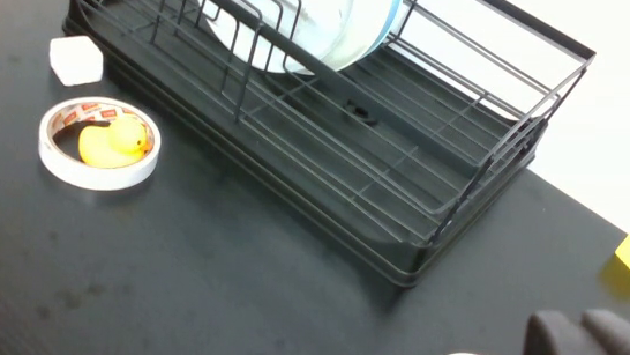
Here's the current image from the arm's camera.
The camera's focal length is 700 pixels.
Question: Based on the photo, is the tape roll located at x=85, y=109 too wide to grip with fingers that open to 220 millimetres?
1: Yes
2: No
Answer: 2

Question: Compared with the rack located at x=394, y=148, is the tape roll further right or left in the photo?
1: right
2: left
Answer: 2

